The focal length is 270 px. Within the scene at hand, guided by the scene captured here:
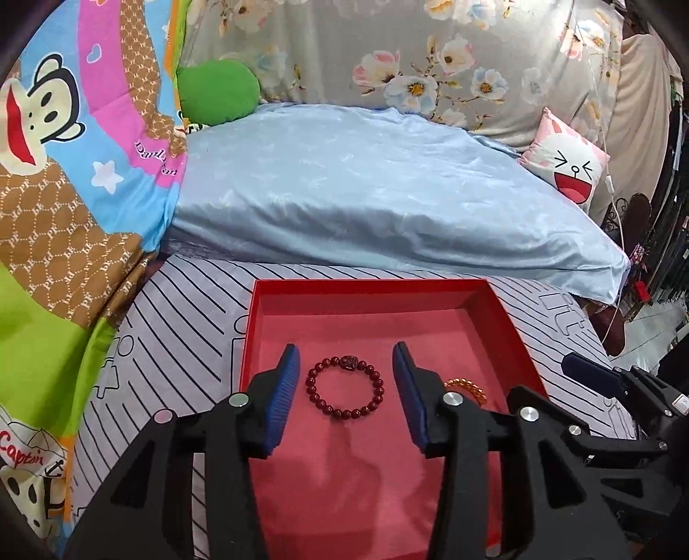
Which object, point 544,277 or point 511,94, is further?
point 511,94

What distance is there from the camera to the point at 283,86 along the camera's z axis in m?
0.818

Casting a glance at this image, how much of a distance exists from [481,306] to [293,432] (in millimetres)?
227

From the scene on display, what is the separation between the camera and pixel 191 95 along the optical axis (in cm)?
58.4

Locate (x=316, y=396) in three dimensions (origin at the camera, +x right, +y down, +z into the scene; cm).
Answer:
(-2.3, 9.4, 19.9)

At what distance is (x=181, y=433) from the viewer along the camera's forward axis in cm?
6.4

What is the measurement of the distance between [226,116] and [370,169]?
0.604m

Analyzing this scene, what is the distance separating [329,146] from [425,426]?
1.975 feet

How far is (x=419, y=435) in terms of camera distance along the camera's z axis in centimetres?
6.9

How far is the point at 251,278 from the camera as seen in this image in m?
0.291

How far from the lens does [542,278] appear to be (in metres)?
0.444

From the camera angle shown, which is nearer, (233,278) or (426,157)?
(233,278)

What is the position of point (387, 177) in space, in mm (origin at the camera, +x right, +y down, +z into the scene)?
(79, -187, 454)

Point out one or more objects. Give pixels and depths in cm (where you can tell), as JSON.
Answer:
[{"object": "light blue quilt", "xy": [366, 185], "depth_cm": 41.6}, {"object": "red tray", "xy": [370, 284], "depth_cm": 24.4}, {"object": "dark red bead bracelet", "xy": [348, 363]}, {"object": "pink face cushion", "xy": [569, 168]}]

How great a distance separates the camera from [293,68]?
2.487ft

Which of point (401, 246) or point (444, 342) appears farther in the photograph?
point (401, 246)

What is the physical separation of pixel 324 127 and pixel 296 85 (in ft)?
1.169

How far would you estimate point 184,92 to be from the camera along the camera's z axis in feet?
1.855
